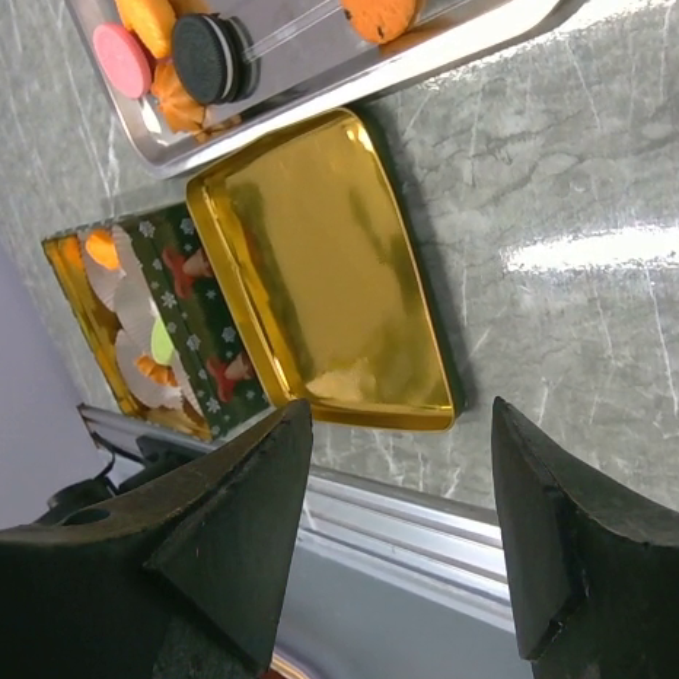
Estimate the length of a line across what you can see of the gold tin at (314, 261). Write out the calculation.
Real size ~ 18.1 cm
Edge pixels: (266, 137), (379, 426)
Size in the image = sqrt((379 - 266)**2 + (426 - 137)**2) = 310 px
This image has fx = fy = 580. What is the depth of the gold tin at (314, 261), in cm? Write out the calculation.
Depth = focal length * real size / size in the image = 580 * 18.1 / 310 = 33.9 cm
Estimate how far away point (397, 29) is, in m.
0.24
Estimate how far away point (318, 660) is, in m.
0.63
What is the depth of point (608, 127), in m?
0.21
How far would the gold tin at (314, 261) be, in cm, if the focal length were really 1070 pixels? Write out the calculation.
Depth = focal length * real size / size in the image = 1070 * 18.1 / 310 = 62.5 cm
